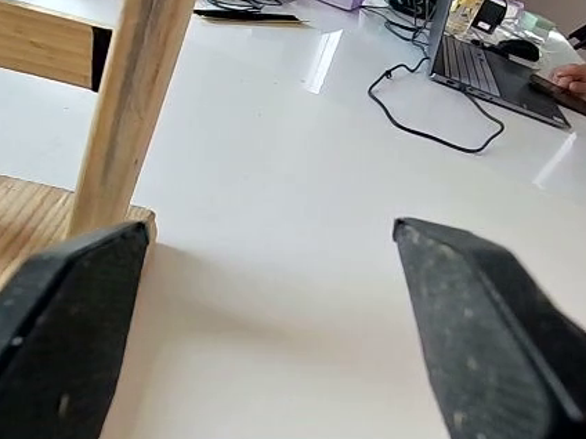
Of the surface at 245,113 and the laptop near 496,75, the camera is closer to the surface at 245,113.
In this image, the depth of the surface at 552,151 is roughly 530 mm.
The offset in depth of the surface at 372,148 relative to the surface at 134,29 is 269 mm.
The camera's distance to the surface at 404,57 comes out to 651 mm.
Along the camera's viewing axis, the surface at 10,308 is 61 mm out.
